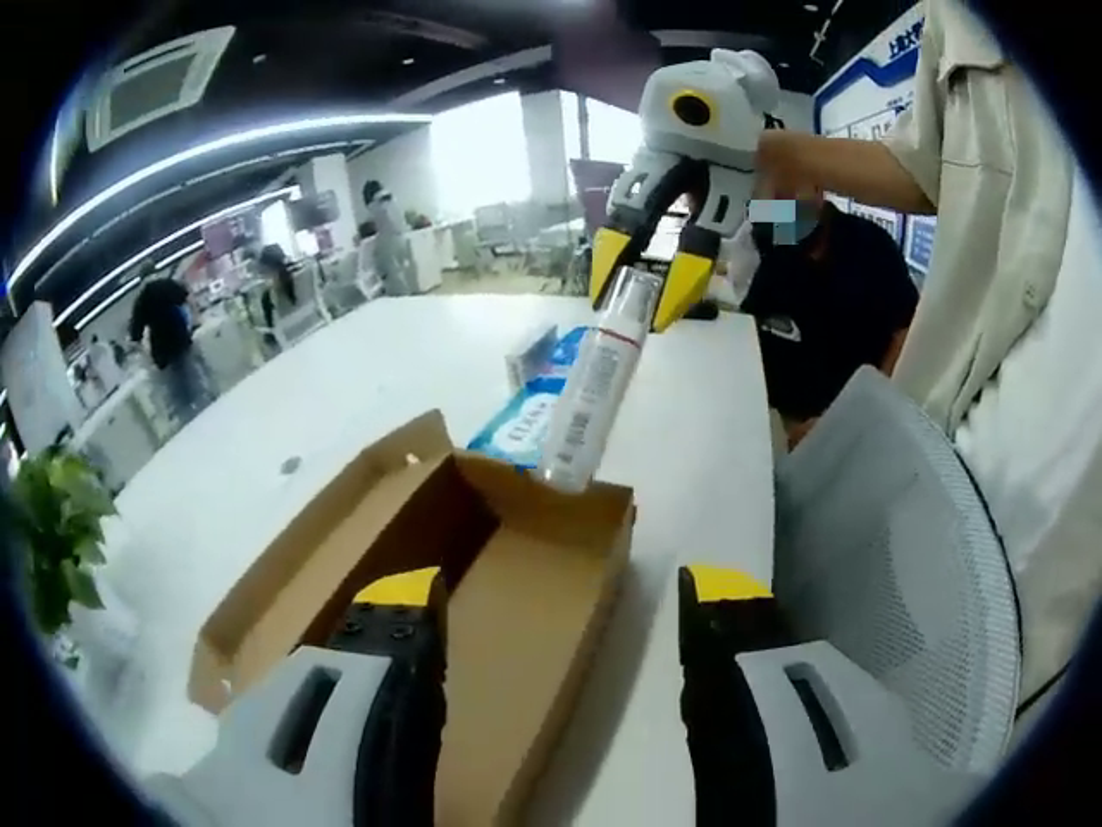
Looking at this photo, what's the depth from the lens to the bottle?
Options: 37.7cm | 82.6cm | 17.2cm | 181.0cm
17.2cm
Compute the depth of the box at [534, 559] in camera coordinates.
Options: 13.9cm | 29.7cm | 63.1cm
29.7cm
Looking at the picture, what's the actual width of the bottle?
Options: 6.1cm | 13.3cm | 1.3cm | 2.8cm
2.8cm
